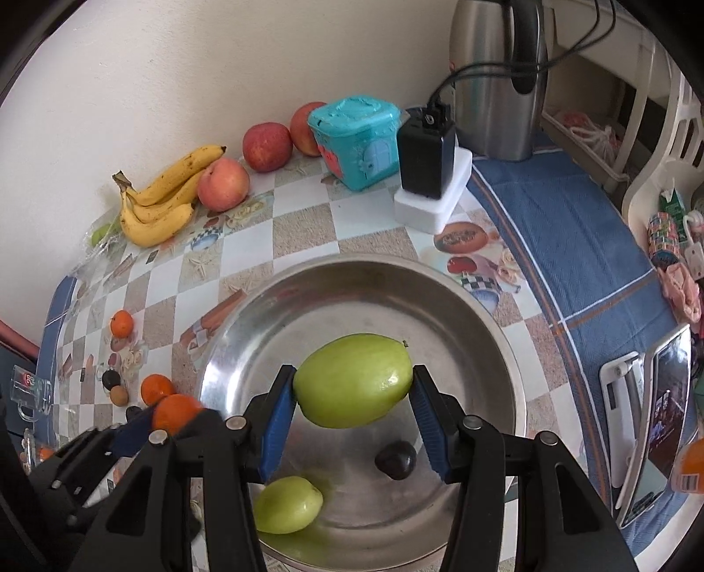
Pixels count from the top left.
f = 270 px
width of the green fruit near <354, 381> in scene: 5.0 cm.
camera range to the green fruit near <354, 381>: 9.9 cm.
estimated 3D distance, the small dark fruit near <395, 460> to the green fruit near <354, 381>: 8.7 cm.
